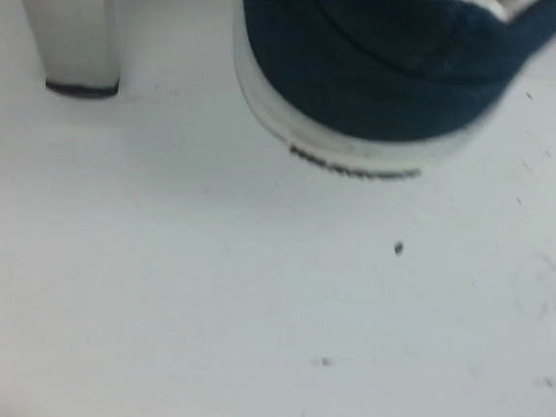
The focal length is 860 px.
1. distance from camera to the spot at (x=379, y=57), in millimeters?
153mm.
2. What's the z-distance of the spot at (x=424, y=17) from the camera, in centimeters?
14.4cm.
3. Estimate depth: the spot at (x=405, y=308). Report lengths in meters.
0.285m.
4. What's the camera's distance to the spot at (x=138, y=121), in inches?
11.1in.
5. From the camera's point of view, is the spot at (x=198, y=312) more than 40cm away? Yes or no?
No.
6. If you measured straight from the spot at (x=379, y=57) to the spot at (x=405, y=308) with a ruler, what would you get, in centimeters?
14.7cm.
